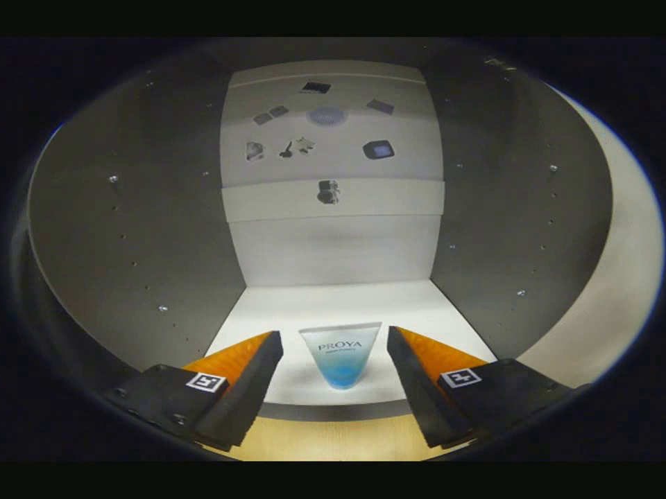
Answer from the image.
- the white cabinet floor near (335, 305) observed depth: 34 centimeters
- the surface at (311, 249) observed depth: 38 centimeters
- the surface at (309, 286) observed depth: 40 centimeters
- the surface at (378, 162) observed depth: 32 centimeters
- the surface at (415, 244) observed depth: 37 centimeters
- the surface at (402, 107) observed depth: 28 centimeters
